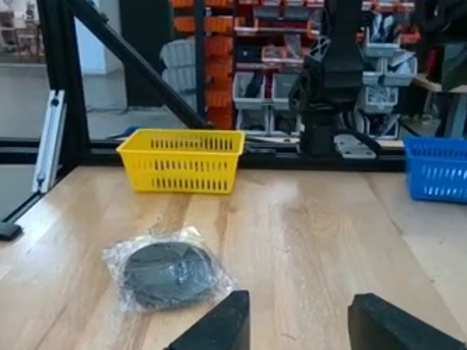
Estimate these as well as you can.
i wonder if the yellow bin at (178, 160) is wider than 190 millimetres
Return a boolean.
False

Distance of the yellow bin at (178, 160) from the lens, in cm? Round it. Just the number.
56

